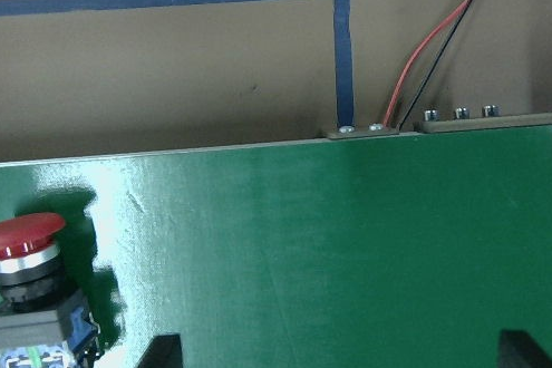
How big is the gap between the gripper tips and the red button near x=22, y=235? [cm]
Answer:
16.0 centimeters
